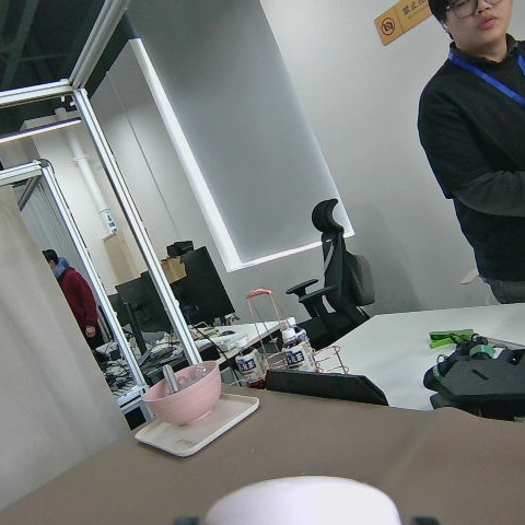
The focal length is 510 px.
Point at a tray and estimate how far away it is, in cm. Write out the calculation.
Pixel: (185, 440)
Endpoints: (151, 446), (259, 403)
Size in pixels = √((259 - 151)² + (446 - 403)²) = 116 px
Actual size ≈ 26.1 cm
Depth = focal length · actual size / size in pixels = 510 · 26.1 / 116 = 114.8 cm
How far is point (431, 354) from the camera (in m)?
1.293
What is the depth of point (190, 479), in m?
0.919
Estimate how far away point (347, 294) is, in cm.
304.7
